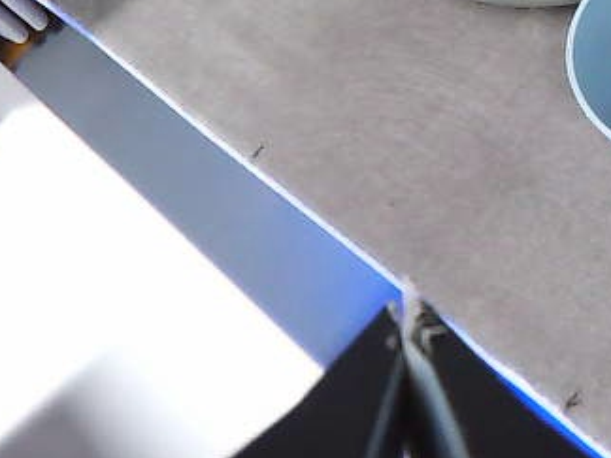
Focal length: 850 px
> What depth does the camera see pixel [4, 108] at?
56.7 cm
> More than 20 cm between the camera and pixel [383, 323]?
No
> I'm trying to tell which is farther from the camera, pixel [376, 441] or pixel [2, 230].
Pixel [2, 230]
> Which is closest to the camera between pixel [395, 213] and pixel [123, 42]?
Pixel [395, 213]
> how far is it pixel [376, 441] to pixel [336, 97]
38.3 cm
